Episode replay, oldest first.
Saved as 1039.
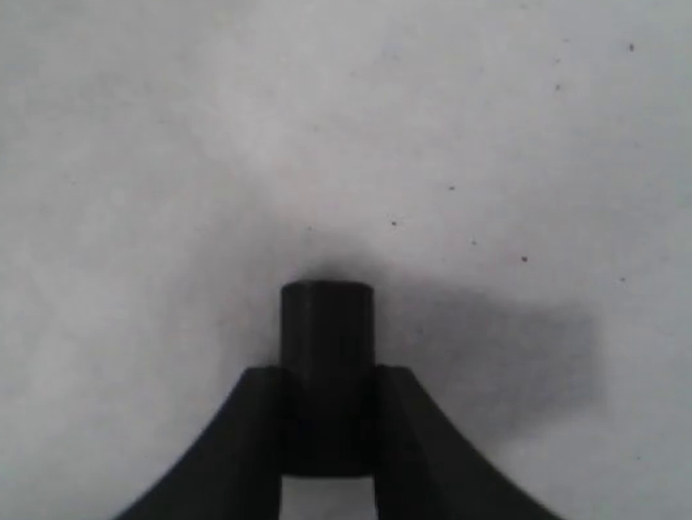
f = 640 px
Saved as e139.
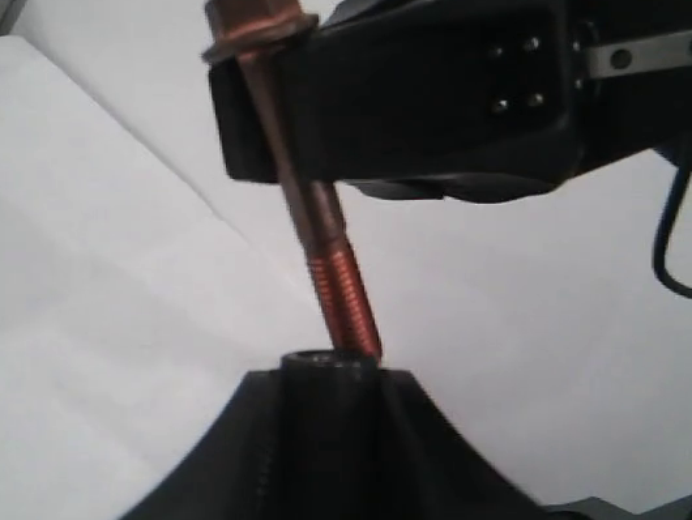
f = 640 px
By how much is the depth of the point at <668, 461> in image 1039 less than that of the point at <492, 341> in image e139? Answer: 0.606 m.
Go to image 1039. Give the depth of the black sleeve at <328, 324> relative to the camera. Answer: Approx. 0.116 m.
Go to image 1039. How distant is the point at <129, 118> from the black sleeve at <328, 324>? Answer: Approx. 0.056 m.
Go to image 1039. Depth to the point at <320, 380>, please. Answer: Approx. 0.114 m.
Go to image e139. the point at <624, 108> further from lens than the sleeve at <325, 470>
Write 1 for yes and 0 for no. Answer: 1
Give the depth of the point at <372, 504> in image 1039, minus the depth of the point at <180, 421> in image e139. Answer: -0.376 m.
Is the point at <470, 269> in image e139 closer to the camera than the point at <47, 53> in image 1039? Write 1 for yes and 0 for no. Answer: 0
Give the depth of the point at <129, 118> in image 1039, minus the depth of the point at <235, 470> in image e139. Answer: 0.043 m.
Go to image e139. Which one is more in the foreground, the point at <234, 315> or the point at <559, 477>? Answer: The point at <234, 315>.
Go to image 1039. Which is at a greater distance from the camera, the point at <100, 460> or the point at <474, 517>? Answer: The point at <100, 460>.
